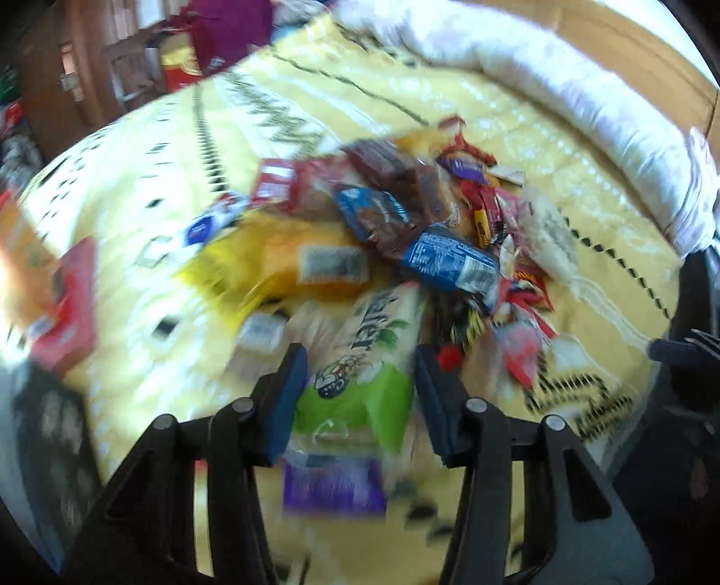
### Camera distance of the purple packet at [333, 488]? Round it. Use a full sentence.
The distance from the camera to the purple packet at [333, 488] is 4 inches.

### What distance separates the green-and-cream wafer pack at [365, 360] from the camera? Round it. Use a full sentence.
The camera depth at the green-and-cream wafer pack at [365, 360] is 4 inches.

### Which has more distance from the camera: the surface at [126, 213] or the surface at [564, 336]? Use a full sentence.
Of the surface at [564, 336] and the surface at [126, 213], the more distant from the viewpoint is the surface at [126, 213].

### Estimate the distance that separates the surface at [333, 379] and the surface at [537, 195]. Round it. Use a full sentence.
Going straight from the surface at [333, 379] to the surface at [537, 195] covers 9 inches.

